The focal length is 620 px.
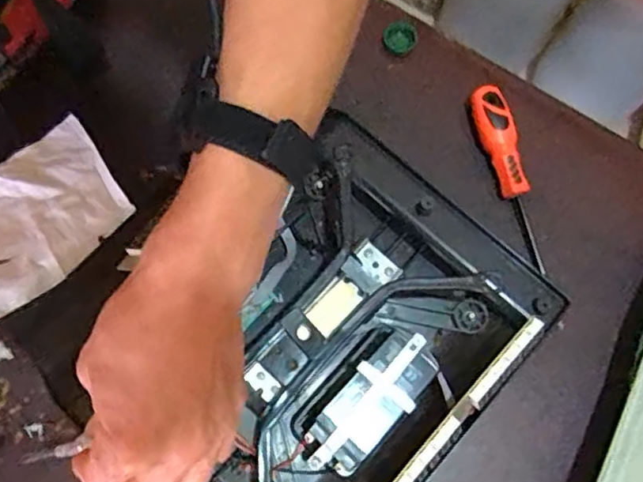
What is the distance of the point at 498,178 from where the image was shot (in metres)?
0.573

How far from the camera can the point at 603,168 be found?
58.6cm

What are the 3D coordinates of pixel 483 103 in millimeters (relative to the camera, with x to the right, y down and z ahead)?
(146, -125, 565)

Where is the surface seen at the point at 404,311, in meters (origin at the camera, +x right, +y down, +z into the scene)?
(0.069, 0.059, 0.530)

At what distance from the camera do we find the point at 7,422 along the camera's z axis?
1.669ft

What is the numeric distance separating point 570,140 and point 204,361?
1.449 feet

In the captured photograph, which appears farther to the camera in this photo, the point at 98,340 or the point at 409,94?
the point at 409,94

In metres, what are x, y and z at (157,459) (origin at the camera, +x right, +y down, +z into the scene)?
(-0.076, 0.101, 0.285)

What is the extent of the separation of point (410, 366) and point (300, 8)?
286 millimetres

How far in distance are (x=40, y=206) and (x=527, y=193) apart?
44.5 centimetres

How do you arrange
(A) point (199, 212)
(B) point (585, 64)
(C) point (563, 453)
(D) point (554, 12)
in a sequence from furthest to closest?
(B) point (585, 64) > (D) point (554, 12) > (C) point (563, 453) > (A) point (199, 212)

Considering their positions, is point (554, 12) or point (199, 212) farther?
point (554, 12)

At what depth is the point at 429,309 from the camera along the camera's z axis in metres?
0.531

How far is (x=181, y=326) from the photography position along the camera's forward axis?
285mm

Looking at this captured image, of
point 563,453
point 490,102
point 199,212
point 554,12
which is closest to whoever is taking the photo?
point 199,212

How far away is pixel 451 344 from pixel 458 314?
0.026 m

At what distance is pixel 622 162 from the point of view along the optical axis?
586 mm

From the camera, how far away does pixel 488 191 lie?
0.580m

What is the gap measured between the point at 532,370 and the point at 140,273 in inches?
14.68

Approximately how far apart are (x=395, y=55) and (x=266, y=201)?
35.9cm

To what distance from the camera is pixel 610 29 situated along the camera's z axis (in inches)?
46.92

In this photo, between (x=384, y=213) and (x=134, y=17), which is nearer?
(x=384, y=213)

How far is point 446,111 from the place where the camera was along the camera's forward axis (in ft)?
1.960
